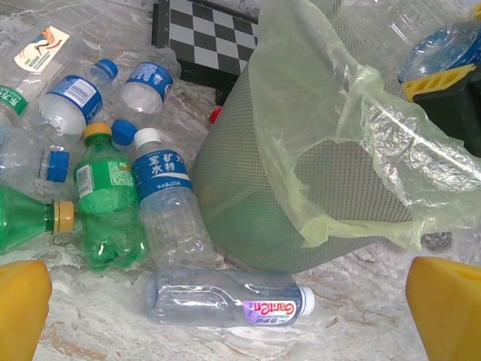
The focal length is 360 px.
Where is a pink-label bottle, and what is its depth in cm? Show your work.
Position in the image: (226, 299)
Opposite edges: (229, 326), (232, 269)
Apparent size = sqrt((232 - 229)^2 + (326 - 269)^2) = 57 px
Real size ≈ 5.3 cm
Depth = focal length * real size / apparent size = 360 * 5.3 / 57 = 33.5 cm
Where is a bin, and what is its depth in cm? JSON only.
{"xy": [290, 190], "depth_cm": 27.9}
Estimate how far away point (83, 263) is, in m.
0.355
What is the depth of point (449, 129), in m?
0.220
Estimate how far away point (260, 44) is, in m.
0.276
